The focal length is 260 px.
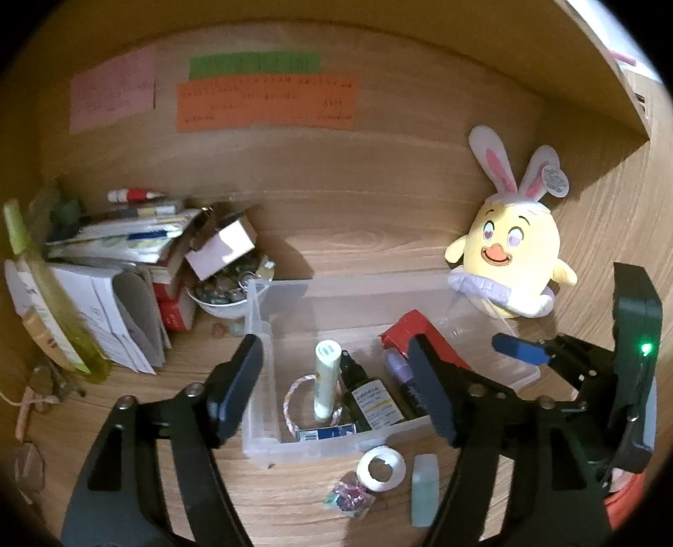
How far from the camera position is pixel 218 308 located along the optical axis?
0.818ft

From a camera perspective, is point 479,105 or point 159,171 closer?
point 159,171

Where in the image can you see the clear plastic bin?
(263, 334)

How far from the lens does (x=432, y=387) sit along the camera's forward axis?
0.083 meters

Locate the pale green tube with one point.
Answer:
(326,378)

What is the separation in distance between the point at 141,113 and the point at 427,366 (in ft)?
1.167

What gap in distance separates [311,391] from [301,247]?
7.58 inches

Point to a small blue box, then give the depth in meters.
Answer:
(326,432), 0.183 meters

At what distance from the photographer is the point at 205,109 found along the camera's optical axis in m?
0.218

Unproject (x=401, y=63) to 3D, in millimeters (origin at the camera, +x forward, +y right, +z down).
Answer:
(226, 77, -247)

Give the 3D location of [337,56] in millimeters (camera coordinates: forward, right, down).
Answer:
(212, 2, -239)

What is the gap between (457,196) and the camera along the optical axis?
1.157ft

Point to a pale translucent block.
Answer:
(424, 489)

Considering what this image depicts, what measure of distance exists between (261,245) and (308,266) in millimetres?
76

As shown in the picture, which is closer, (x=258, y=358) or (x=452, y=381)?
(x=452, y=381)

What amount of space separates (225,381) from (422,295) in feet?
0.864

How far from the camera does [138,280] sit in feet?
0.615

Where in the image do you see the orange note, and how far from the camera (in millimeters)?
(265, 103), 233 millimeters

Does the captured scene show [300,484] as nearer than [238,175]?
Yes

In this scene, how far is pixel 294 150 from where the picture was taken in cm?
27.4

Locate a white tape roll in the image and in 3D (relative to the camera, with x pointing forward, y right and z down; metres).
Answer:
(380, 468), at (0.176, 0.038, 0.171)

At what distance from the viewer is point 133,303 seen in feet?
0.588

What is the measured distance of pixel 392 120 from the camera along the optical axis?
272 millimetres
